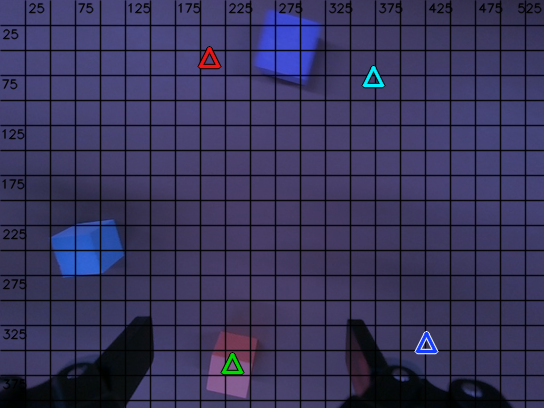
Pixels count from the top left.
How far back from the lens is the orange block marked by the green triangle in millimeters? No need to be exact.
Approximately 473 mm.
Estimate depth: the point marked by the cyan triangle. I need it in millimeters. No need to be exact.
Approximately 414 mm.
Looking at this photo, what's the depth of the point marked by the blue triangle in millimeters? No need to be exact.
Approximately 504 mm.
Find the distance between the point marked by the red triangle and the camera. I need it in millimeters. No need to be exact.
Approximately 421 mm.
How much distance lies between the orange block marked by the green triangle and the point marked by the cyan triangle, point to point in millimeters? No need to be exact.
Approximately 438 mm.
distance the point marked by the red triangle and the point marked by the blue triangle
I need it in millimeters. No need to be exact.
Approximately 520 mm.
